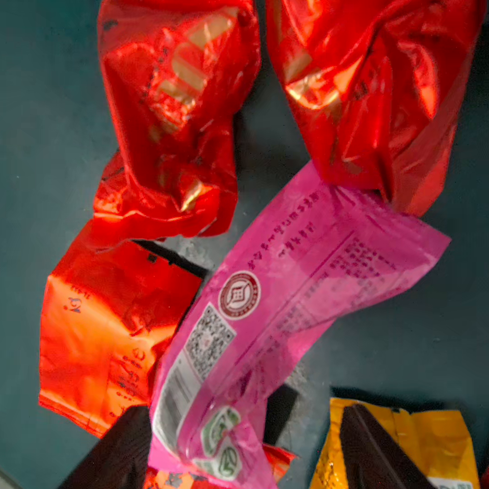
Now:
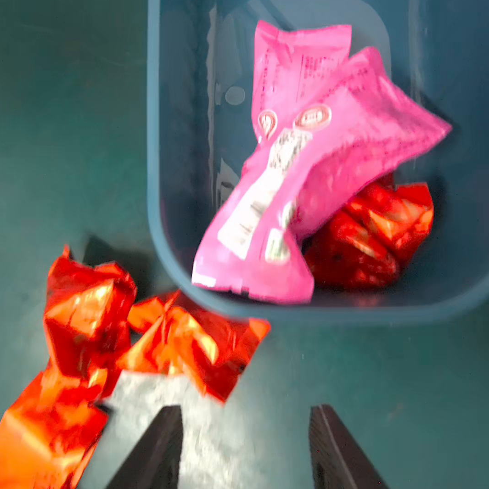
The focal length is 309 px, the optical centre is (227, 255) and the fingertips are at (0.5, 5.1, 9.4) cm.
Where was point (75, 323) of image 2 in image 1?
[157, 89]
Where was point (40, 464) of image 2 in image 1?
[114, 344]
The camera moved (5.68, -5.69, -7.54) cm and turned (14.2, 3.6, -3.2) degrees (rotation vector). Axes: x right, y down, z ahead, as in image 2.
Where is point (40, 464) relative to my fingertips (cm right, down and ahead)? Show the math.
Same point in image 1: (114, 344)
Lens distortion: small, but non-square pixels can throw off triangulation
Depth ≈ 18.7 cm
Right of the camera ≈ -11.4 cm
Down from the camera ≈ 11.8 cm
Offset = (right, down, depth) − fingertips = (-11.4, 11.8, 18.7) − (0.5, 5.1, 9.4) = (-11.9, 6.7, 9.3) cm
If I closed now, would that point be between the fingertips? no
